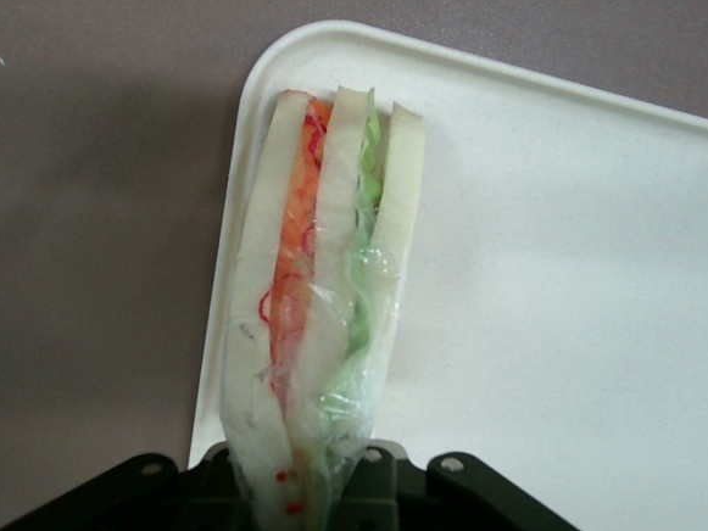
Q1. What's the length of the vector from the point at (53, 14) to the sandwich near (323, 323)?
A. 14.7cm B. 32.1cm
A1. A. 14.7cm

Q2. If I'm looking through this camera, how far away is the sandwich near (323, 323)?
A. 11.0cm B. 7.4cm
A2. A. 11.0cm

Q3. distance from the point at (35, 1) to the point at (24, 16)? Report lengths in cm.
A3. 0.6cm

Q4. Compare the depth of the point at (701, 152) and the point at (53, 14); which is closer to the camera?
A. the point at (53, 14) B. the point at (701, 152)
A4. A. the point at (53, 14)

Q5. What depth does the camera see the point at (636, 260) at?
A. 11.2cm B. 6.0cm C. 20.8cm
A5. C. 20.8cm

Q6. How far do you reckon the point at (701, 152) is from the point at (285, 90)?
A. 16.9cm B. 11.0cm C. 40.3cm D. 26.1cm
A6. A. 16.9cm

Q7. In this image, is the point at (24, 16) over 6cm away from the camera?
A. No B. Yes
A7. B. Yes

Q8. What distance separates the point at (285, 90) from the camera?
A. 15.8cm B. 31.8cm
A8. A. 15.8cm

